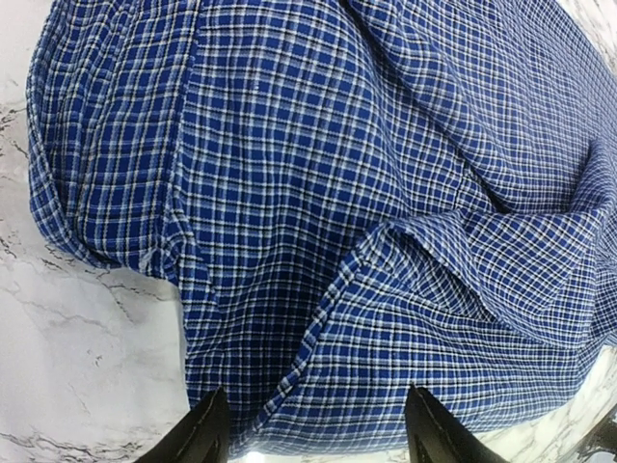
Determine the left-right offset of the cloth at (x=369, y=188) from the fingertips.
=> I'd say 1.9 cm to the right.
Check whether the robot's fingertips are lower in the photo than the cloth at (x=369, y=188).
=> Yes.
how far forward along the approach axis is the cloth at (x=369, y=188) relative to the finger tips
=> 5.2 cm.
